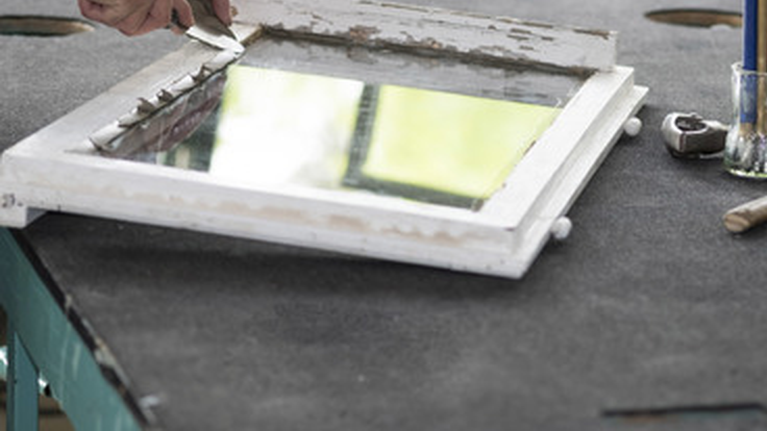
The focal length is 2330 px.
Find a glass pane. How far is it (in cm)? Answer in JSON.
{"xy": [357, 123], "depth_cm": 266.7}
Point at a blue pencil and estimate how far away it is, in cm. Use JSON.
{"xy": [749, 48], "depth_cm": 259.5}
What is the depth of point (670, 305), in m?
2.257
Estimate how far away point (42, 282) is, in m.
2.305
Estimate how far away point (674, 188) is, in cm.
257.1
